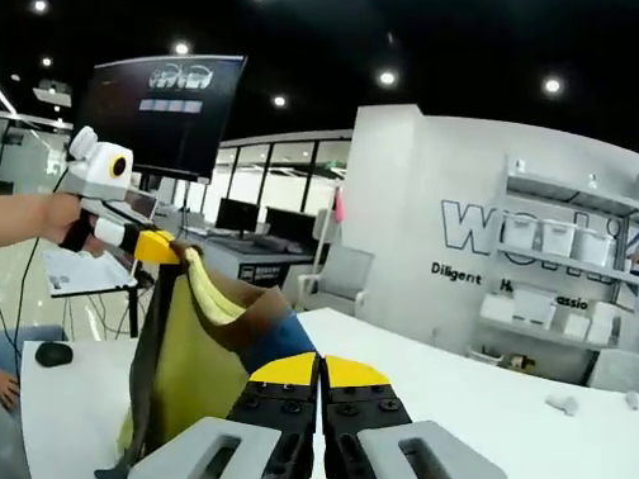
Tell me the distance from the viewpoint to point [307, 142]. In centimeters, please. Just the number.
417.3
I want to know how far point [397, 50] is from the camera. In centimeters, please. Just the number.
227.9
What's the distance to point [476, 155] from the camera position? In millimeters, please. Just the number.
2293
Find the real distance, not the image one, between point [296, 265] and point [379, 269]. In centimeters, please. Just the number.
82.9
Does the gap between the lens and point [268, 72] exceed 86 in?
Yep.
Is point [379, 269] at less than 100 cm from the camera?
Nope.
